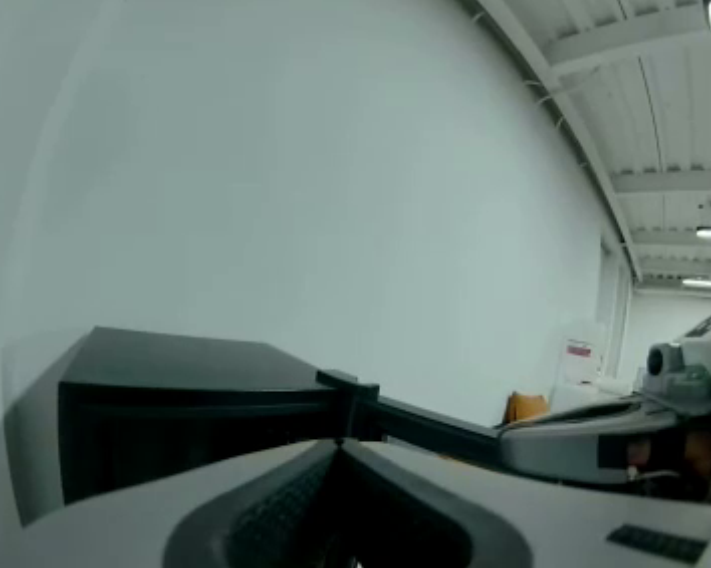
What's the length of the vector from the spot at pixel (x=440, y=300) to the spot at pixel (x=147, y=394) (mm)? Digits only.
1023

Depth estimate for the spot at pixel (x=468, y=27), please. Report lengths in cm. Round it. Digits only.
127

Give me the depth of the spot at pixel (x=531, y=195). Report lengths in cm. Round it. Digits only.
162

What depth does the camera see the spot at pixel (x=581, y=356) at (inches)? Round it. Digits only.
78

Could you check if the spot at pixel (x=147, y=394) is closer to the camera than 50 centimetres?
yes

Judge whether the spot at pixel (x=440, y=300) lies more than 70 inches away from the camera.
no

